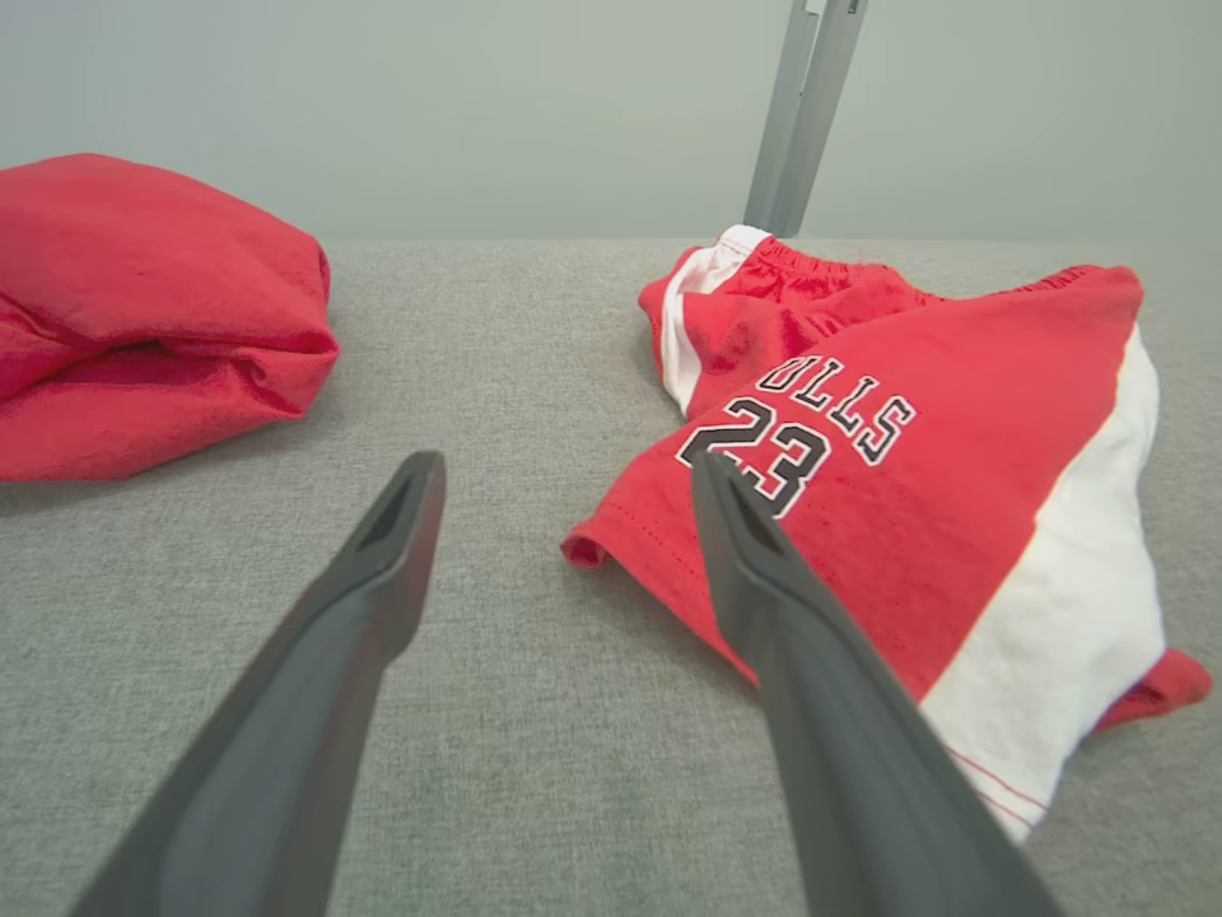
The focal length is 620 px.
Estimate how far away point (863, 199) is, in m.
0.698
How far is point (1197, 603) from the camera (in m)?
0.193
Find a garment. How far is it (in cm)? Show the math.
Location: (932, 422)
Edge pixels: (643, 292), (1157, 605)
Size in pixels = sqrt((1157 - 643)^2 + (605 - 292)^2) = 602 px
True size ≈ 19.3 cm
Depth = focal length * true size / size in pixels = 620 * 19.3 / 602 = 19.9 cm
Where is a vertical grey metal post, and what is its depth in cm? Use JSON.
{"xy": [820, 42], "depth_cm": 59.5}
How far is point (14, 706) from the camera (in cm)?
16.6
